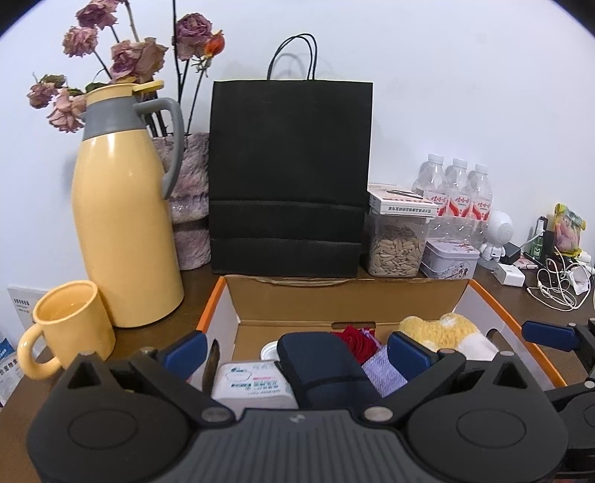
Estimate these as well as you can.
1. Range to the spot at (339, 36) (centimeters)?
That's 38.4cm.
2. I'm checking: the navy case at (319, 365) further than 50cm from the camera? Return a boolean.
False
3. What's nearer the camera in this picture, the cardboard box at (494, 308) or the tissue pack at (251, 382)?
The tissue pack is closer to the camera.
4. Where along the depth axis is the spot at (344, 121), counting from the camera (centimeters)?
Roughly 36.5cm.
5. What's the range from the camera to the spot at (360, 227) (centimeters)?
Its depth is about 43.4cm.
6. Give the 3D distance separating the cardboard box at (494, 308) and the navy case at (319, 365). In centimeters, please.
They're about 22.8cm apart.
